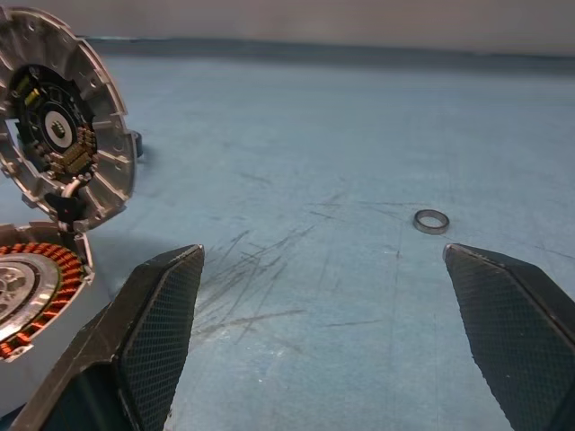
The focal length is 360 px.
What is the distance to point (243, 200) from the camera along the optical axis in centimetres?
25.6

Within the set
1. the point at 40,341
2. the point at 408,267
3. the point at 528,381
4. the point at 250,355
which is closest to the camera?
the point at 528,381

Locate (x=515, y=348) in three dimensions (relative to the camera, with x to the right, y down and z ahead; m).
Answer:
(0.047, 0.027, 0.072)

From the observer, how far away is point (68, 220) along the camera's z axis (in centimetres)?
17.3

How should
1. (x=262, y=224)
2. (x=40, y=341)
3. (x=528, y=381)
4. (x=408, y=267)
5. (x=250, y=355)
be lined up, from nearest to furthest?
(x=528, y=381), (x=40, y=341), (x=250, y=355), (x=408, y=267), (x=262, y=224)

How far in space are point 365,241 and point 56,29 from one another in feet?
0.600

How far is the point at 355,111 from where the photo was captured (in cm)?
37.1

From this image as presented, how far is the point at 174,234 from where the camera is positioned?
9.03 inches

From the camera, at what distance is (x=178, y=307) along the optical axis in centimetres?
8.5

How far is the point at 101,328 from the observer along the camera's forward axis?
65 millimetres

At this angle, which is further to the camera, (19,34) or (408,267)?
(408,267)

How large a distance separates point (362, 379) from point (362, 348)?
1.4 cm

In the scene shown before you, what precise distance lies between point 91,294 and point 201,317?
52 mm

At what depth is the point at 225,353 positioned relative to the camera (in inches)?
6.44

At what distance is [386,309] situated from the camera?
17.6 cm

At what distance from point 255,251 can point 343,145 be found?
149mm

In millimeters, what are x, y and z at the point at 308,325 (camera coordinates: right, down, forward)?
(13, 53, 172)

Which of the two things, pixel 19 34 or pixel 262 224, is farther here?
pixel 262 224

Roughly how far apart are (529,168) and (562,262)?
0.104 metres

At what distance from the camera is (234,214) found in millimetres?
244

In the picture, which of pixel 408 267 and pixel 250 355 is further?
pixel 408 267

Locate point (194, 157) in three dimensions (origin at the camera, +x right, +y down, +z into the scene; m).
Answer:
(-0.077, -0.052, 0.309)

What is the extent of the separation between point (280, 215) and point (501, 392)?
17.6 centimetres
